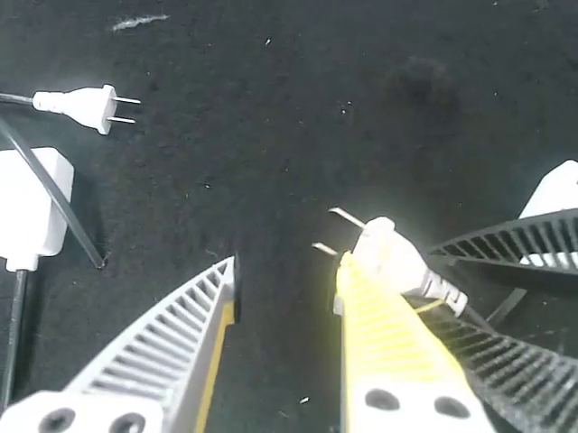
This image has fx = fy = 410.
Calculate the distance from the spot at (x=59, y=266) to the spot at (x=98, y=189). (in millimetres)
41 millimetres.
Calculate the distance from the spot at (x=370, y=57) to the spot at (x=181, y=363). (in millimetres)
211 millimetres.
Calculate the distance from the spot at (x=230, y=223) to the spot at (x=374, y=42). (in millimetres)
141 millimetres.
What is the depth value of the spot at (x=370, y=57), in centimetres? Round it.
24 centimetres.
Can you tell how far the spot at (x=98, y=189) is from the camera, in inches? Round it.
8 inches.
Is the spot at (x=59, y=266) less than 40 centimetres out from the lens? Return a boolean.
True
